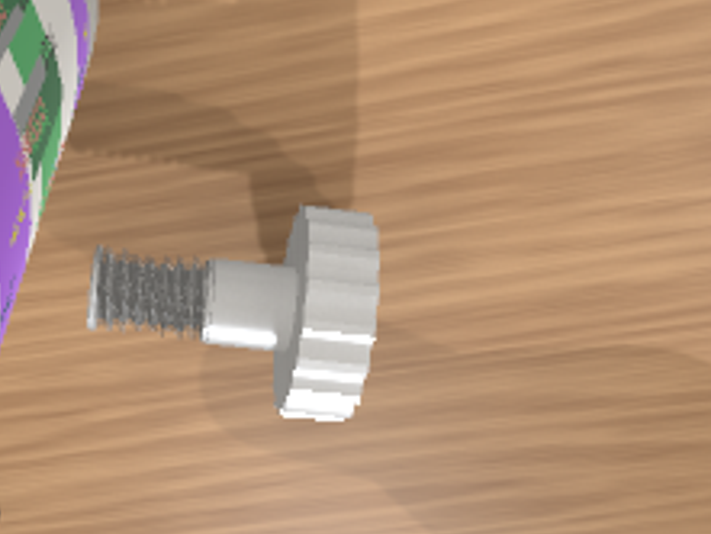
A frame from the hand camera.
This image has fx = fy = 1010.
1. Straight-line distance, the point at column 207, row 468 to the bolt seen at column 268, row 307?
about 69 millimeters
2. Guess how far the bolt seen at column 268, row 307 is from the lens.
about 174 millimeters
3. The point at column 693, row 24 and the point at column 207, row 468: which one is nearer to the camera?
the point at column 693, row 24
4. Tell me the distance from the viewpoint to the point at column 403, row 78.
about 182 millimeters
